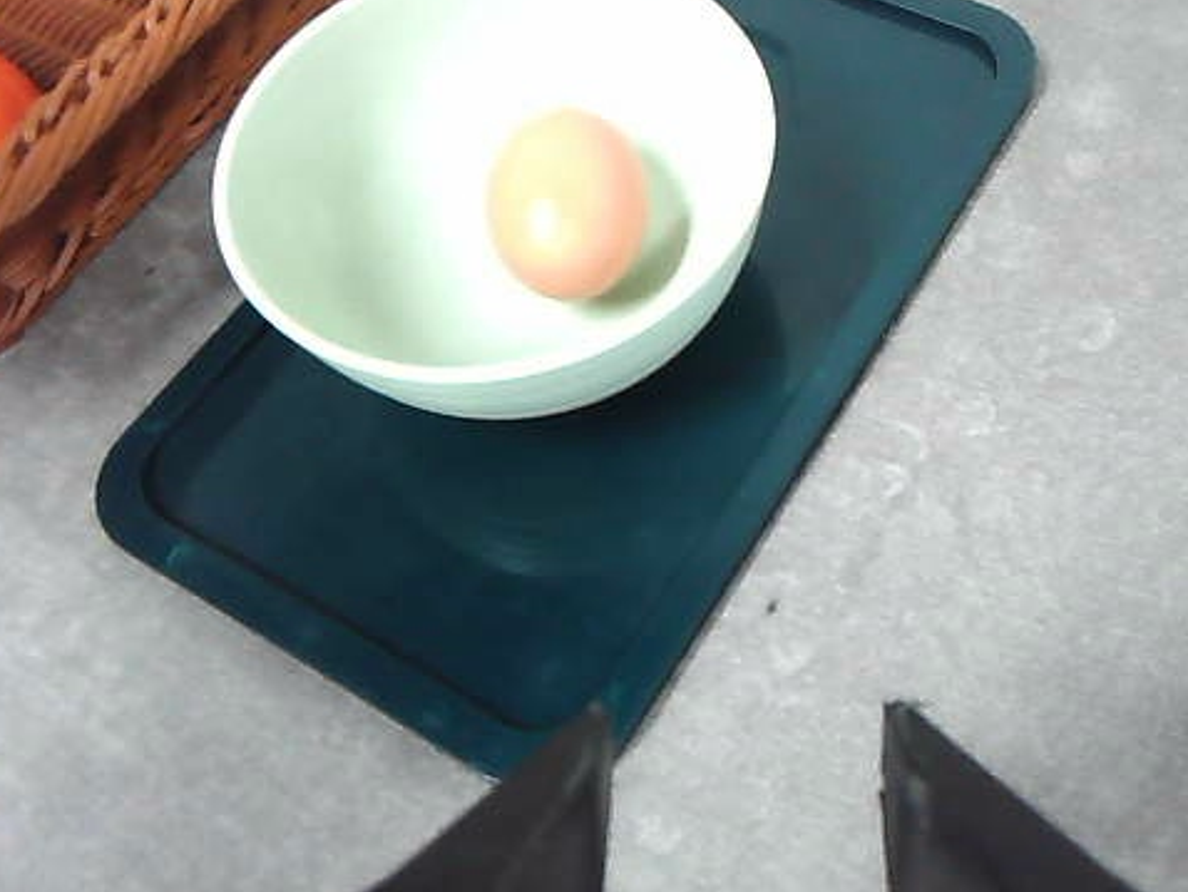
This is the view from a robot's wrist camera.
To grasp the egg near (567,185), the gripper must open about 1.6 inches.
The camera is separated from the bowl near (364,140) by 11.7 inches.
